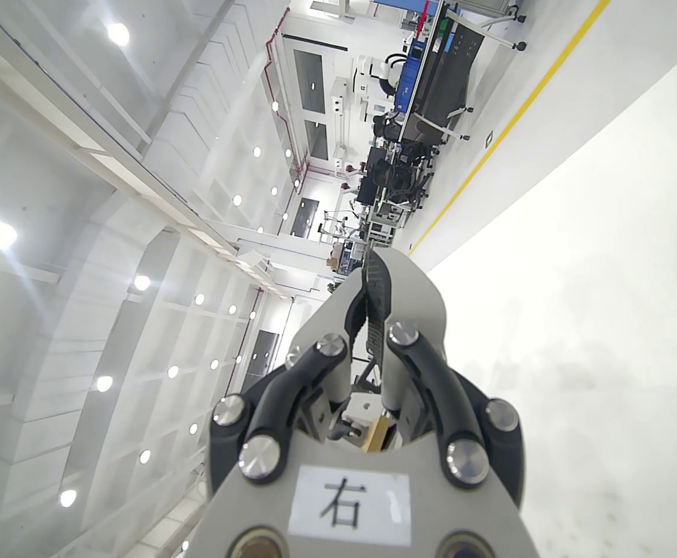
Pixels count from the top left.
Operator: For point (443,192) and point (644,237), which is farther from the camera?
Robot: Point (443,192).
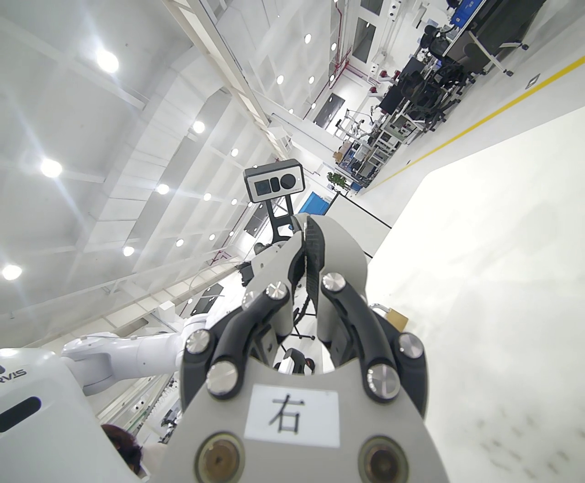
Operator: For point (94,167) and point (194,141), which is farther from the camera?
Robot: Point (194,141).
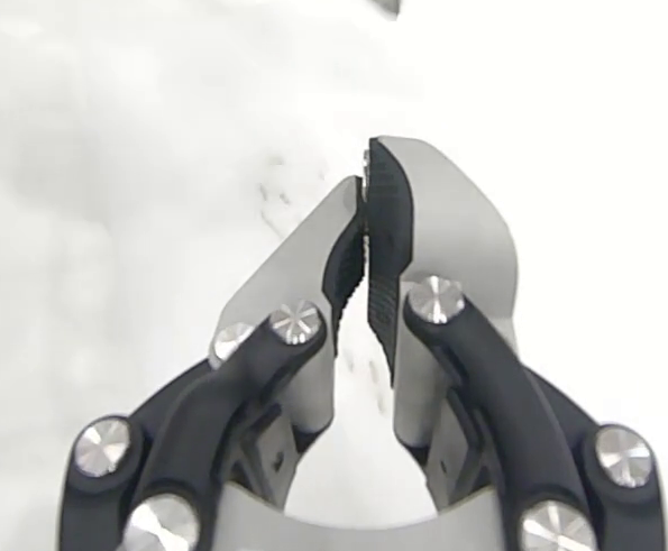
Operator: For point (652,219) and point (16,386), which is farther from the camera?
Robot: Point (652,219).
